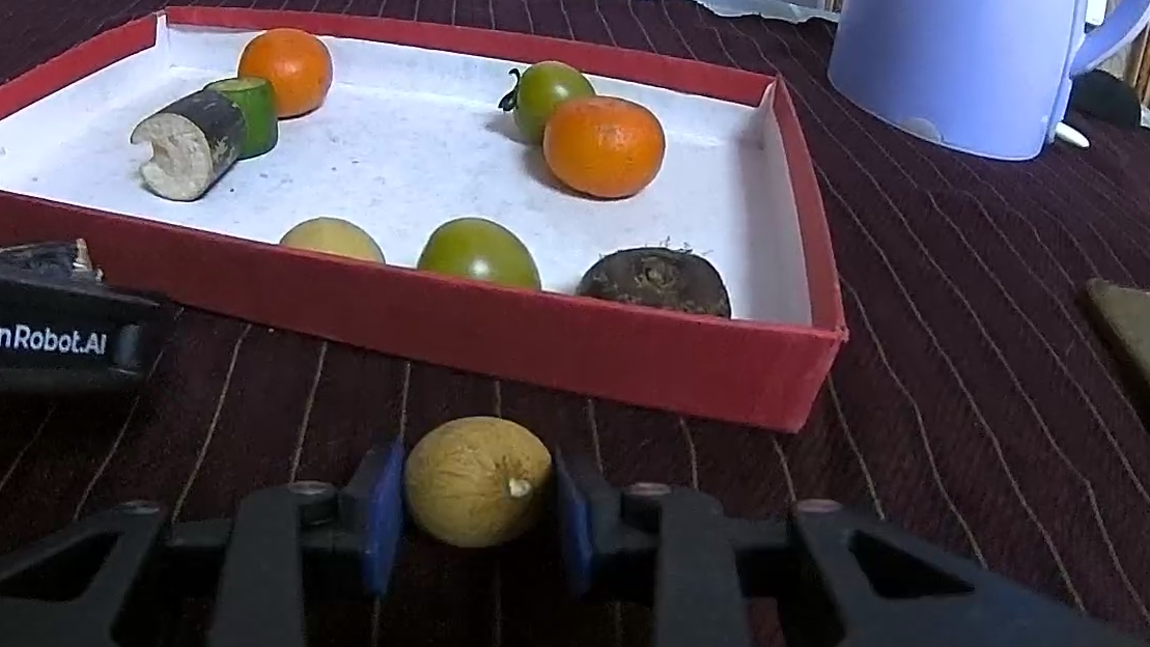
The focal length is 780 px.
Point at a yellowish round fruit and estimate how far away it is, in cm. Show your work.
Position in the image: (326, 232)
Edge pixels: (290, 229), (376, 244)
Size in the image = √((376 - 290)² + (244 - 229)²) = 87 px
Actual size ≈ 2.4 cm
Depth = focal length · actual size / size in the image = 780 · 2.4 / 87 = 21.5 cm
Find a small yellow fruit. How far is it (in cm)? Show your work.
Position in the image: (476, 480)
Edge pixels: (478, 417), (478, 546)
Size in the image = 546 - 417 = 129 px
Actual size ≈ 2.3 cm
Depth = focal length · actual size / size in the image = 780 · 2.3 / 129 = 13.9 cm
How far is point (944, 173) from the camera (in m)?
0.334
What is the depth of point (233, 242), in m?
0.193
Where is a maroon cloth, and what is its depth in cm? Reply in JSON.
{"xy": [971, 411], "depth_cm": 19.3}
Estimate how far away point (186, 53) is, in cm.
38.2
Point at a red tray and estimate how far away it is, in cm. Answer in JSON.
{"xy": [758, 373], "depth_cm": 17.8}
